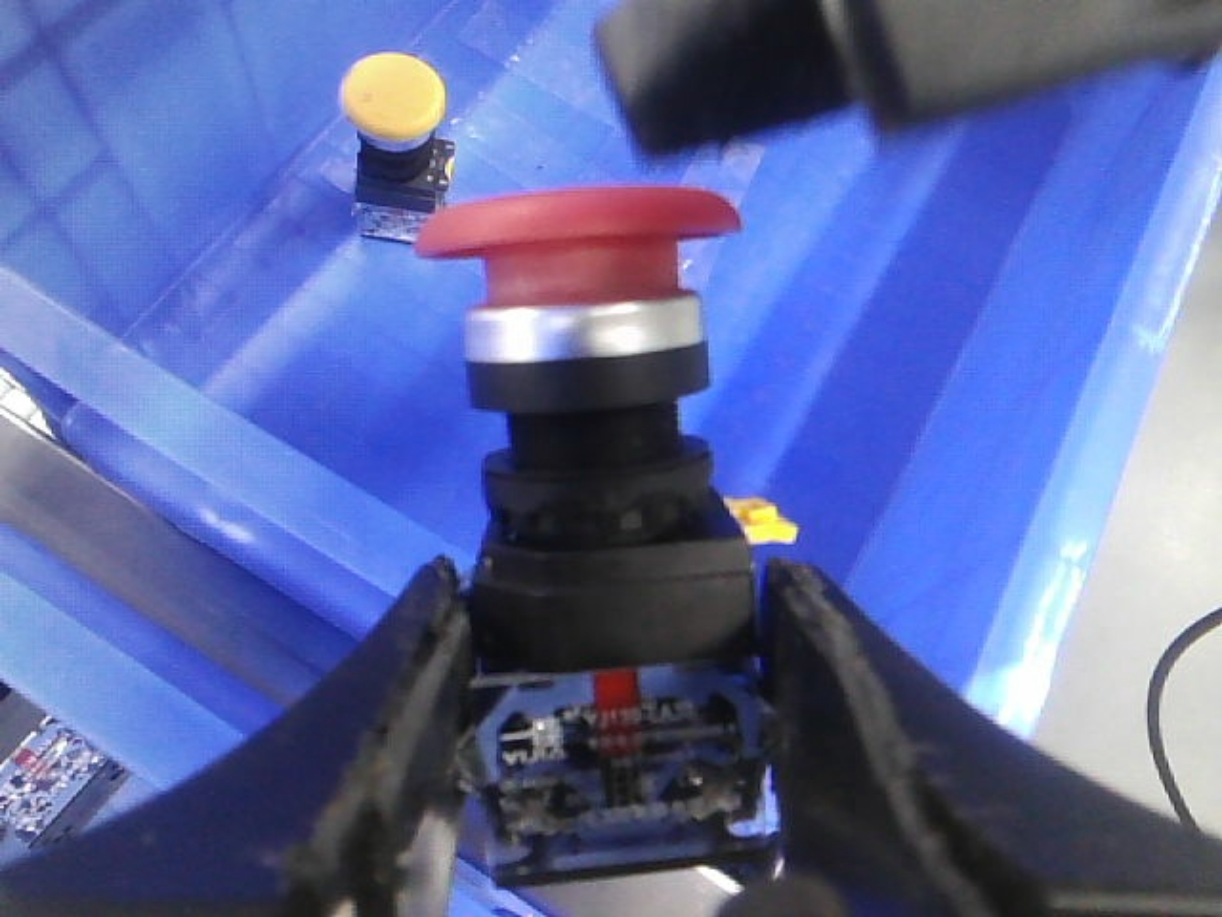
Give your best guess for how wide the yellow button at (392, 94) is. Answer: Around 3.8 centimetres
